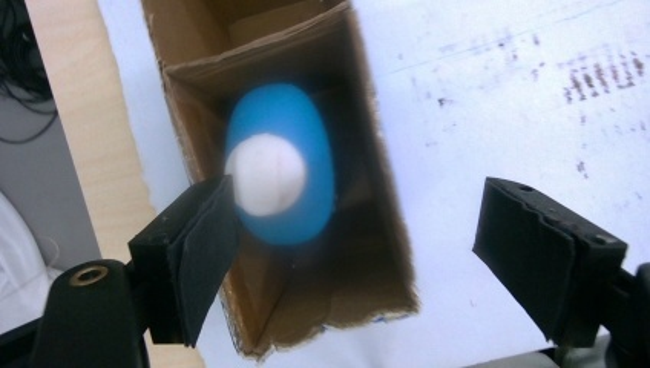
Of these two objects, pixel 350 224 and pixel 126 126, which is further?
pixel 126 126

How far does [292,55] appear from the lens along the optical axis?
0.190 meters

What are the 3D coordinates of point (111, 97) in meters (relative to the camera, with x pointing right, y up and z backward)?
(-0.228, 0.093, -0.351)

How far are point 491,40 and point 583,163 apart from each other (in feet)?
0.473

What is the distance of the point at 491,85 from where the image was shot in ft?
1.025

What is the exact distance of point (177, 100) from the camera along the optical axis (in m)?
0.167

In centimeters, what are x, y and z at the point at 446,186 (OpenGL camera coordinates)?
(11.6, -0.2, -31.9)

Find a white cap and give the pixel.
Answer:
(265, 175)

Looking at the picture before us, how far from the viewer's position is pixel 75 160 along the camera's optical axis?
36.1cm

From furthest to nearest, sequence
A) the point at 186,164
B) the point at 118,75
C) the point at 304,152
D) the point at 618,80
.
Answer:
the point at 118,75
the point at 618,80
the point at 186,164
the point at 304,152

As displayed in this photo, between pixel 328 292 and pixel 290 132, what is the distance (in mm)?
112

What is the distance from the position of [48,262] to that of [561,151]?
4.569 feet

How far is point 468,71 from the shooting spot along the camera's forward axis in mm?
313

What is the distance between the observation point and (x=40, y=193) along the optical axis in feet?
3.515

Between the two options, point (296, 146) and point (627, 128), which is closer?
point (296, 146)

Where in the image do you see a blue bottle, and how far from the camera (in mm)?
(285, 164), 130 mm

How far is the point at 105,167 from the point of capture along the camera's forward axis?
0.356 meters

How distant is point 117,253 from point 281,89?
307 millimetres

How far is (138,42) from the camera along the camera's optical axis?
1.103 feet
